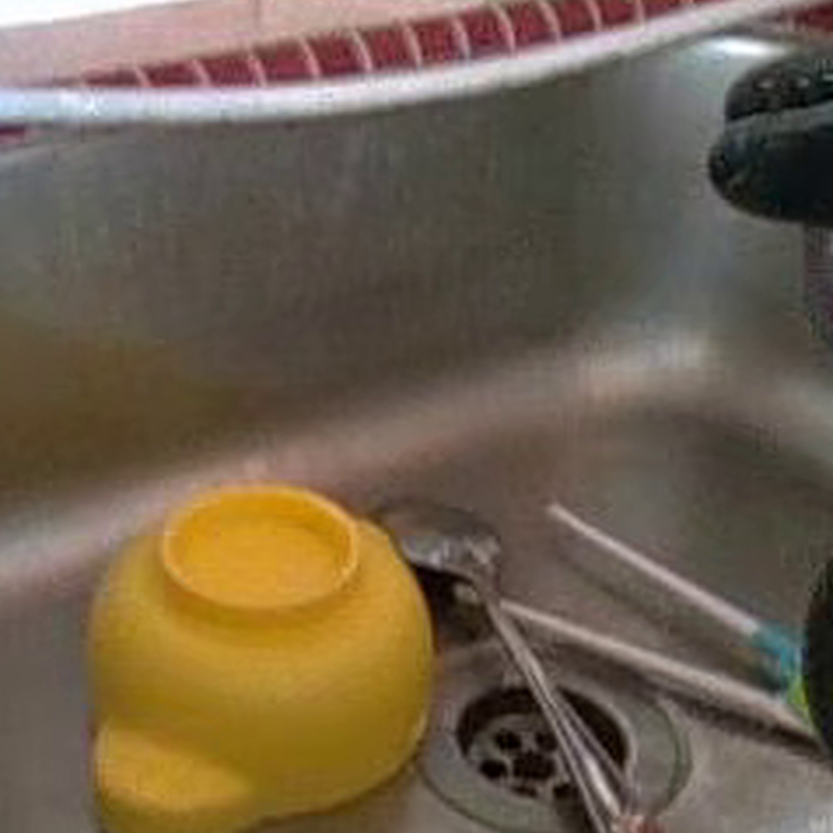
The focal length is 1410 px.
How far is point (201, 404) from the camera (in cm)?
47.9
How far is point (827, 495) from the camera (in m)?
0.506
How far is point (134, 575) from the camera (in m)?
0.409
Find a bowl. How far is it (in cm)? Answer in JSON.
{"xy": [257, 624], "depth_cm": 38.7}
